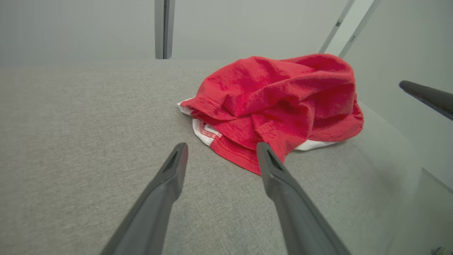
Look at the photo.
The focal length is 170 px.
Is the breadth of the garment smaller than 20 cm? Yes.
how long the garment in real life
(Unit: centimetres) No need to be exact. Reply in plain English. Approximately 21 cm.
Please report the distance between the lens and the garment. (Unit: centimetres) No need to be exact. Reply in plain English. Maybe 21 cm.
